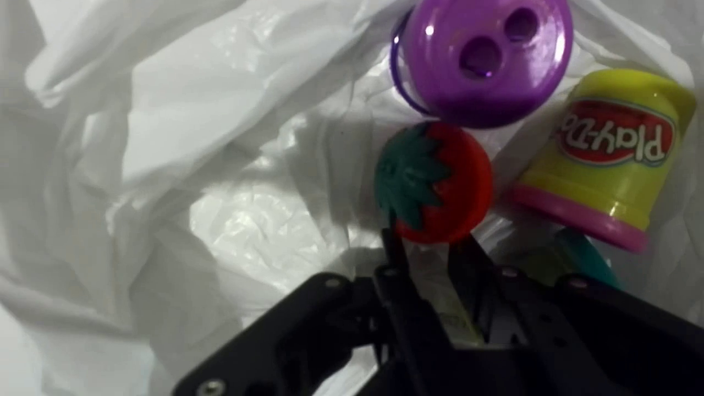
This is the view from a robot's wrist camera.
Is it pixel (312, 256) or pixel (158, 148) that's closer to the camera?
pixel (158, 148)
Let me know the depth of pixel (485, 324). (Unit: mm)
130mm
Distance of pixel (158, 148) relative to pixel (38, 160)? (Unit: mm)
33mm
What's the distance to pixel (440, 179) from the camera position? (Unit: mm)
137mm
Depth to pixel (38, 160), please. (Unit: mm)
119mm
